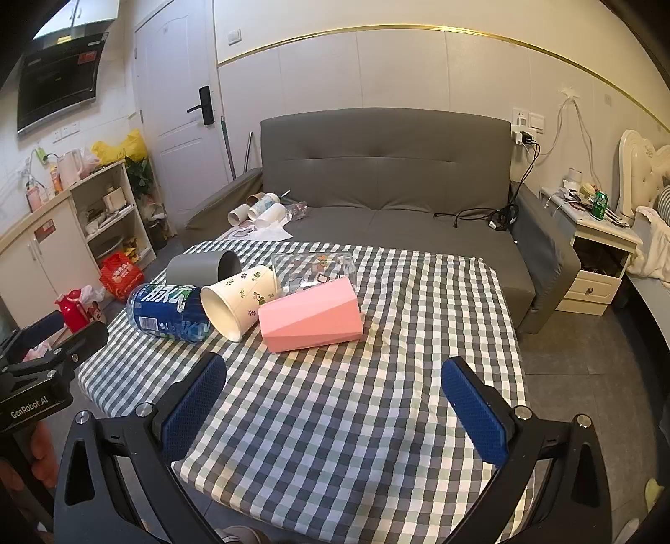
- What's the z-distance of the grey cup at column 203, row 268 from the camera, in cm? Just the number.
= 30.0
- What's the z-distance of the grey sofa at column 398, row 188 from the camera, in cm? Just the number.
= 102.2
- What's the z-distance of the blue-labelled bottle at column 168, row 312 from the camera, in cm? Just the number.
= 24.5
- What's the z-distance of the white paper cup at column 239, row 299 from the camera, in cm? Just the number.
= 26.0
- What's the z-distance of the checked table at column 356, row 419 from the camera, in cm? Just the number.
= 20.1
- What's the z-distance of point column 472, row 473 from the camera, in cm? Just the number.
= 14.2
